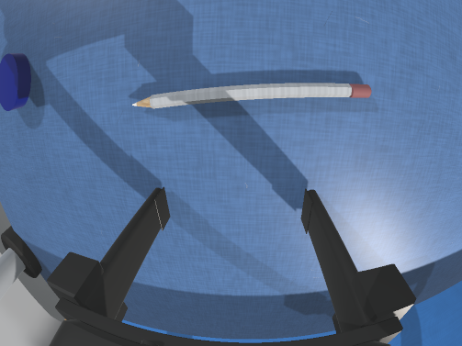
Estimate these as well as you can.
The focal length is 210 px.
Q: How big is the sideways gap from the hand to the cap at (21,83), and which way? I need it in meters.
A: Close to 0.166 meters to the left.
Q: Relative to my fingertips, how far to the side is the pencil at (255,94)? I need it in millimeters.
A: I'd say 13 millimeters to the right.
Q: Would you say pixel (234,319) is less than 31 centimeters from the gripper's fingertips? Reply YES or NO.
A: YES
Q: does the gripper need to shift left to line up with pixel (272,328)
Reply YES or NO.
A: NO
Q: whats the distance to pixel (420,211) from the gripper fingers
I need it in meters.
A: The fingertips are 0.164 meters from pixel (420,211).
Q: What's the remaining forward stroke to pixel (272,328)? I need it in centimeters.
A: About 0.6 centimeters.
